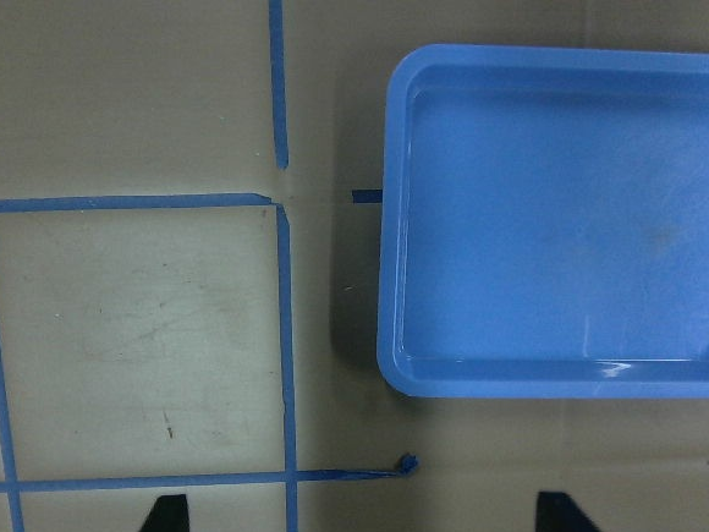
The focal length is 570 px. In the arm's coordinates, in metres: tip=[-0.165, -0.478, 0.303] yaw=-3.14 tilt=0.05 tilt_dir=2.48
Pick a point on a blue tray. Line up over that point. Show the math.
Blue tray: at (544, 253)
Going straight down, the gripper lands at: (323, 311)
Offset right in the picture ≈ 0.183 m
Offset up in the picture ≈ 0.044 m
Picture right, in the arm's axes = (cos(yaw), sin(yaw)) = (cos(-3.14), sin(-3.14)) = (-1.000, -0.002)
Picture up, in the arm's axes = (-sin(yaw), cos(yaw)) = (0.002, -1.000)
Move = offset right · picture right + offset up · picture up = 0.183 · (-1.000, -0.002) + 0.044 · (0.002, -1.000) = (-0.183, -0.044) m
New position = tip + move = (-0.165, -0.478) + (-0.183, -0.044) = (-0.348, -0.522) m
Distance to move = √((-0.183)² + (-0.044)²) = 0.188 m
Already lined up (within 0.02 m)? 0.188 ≥ 0.02, so no
